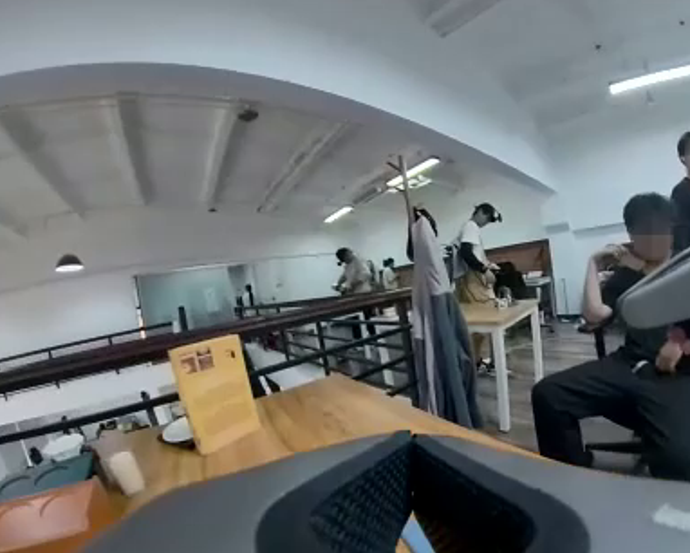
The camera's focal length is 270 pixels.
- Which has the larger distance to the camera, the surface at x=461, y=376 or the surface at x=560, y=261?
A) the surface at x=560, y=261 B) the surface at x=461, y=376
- A
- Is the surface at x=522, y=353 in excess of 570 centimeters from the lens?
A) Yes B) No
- B
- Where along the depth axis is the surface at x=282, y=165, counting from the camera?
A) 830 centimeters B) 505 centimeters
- B
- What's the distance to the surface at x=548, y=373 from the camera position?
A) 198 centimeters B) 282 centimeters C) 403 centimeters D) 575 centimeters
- A
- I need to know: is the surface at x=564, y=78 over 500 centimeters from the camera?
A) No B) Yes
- A
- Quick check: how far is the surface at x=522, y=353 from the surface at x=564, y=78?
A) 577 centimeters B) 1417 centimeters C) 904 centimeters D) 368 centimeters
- D
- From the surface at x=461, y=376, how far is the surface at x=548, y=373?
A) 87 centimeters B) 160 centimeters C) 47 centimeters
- B
